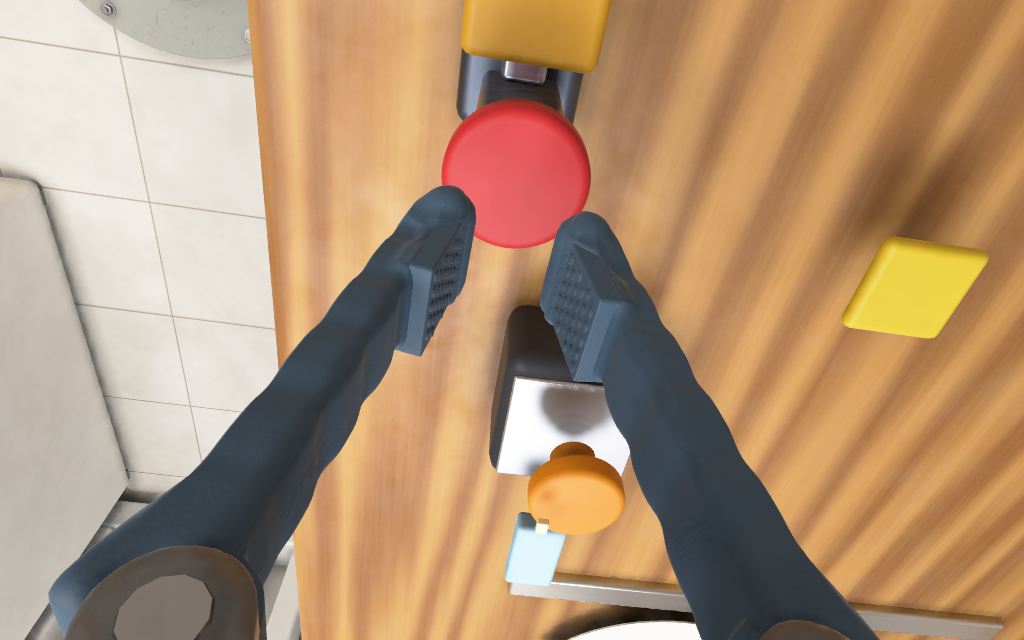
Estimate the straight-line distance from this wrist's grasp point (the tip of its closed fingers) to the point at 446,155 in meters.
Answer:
0.051

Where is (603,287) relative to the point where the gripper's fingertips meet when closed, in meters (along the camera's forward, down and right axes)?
(-0.032, 0.012, 0.022)

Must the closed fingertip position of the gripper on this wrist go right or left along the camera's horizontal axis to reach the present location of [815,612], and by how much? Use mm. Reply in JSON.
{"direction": "right", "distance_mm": 42}

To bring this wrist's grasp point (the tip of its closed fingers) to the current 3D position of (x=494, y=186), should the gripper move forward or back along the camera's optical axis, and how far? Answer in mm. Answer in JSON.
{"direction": "forward", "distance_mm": 34}

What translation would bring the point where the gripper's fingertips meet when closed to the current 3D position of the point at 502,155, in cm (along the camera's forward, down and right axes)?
(2.8, -3.5, -0.2)

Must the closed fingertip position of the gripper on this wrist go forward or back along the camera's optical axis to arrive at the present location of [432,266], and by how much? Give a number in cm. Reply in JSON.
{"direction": "back", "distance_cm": 4.0}

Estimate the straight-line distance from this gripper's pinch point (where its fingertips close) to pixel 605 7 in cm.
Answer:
11.1

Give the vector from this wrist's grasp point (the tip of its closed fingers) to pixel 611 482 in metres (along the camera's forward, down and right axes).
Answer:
(0.138, 0.103, 0.052)

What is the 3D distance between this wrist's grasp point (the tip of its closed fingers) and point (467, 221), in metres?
0.021

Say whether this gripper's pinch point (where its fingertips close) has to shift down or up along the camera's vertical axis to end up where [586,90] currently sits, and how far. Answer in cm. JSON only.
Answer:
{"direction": "up", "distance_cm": 10.0}

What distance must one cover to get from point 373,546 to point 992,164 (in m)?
0.524

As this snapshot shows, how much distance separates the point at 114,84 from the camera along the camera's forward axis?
1181 millimetres

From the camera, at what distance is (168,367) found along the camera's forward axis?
5.195 ft

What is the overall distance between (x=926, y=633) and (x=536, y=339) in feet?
1.775

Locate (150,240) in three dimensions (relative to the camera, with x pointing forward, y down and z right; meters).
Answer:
(1.373, -0.179, -0.813)

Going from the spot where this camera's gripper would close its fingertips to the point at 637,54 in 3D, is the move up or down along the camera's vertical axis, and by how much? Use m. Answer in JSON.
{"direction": "up", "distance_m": 0.114}

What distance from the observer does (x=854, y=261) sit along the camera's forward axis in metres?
0.373

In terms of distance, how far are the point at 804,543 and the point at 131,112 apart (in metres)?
1.359

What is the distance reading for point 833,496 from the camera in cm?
49.6

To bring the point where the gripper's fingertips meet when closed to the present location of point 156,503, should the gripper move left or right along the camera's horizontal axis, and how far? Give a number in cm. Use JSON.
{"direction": "left", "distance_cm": 4.5}
